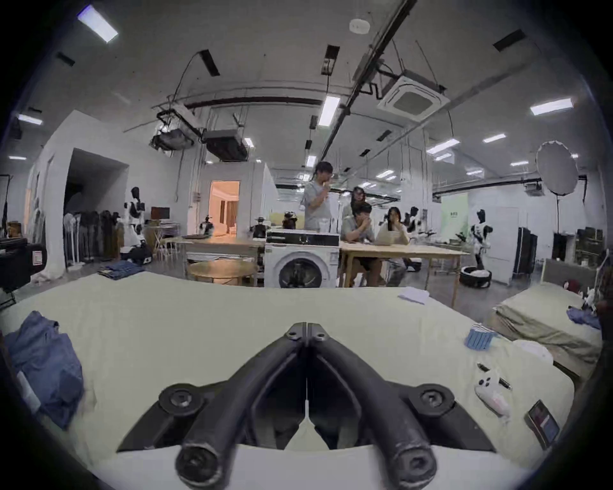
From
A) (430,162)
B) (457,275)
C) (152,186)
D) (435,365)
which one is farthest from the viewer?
(430,162)

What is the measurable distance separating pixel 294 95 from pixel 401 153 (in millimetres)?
4576

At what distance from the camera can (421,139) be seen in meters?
5.428

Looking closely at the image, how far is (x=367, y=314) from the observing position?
0.660m

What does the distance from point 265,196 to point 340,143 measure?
4741 millimetres

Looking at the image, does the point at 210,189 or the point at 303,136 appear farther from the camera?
the point at 303,136

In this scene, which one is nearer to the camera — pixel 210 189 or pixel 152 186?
pixel 152 186

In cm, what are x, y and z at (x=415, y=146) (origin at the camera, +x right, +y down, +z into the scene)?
(420.8, -380.2, 551.6)

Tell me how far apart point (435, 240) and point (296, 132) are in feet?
23.119

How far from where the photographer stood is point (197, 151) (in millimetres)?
5016

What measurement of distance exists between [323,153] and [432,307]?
6791mm

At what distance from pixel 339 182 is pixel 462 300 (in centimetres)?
818.0

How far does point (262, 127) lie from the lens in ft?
21.840

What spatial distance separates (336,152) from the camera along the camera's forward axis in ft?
29.061

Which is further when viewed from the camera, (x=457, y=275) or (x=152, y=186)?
(x=152, y=186)

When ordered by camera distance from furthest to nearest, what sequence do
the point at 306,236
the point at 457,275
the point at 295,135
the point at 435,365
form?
the point at 295,135 > the point at 457,275 > the point at 306,236 > the point at 435,365

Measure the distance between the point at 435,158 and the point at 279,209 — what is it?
7994mm

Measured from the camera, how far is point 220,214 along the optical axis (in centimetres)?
640.5

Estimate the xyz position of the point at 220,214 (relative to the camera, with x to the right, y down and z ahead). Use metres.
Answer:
(-3.293, -1.171, 6.405)

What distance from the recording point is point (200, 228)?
3.179 metres

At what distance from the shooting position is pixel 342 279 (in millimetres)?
1540

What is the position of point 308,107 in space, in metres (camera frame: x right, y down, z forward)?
(0.077, -4.927, 5.269)

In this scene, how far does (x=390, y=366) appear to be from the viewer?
0.354m
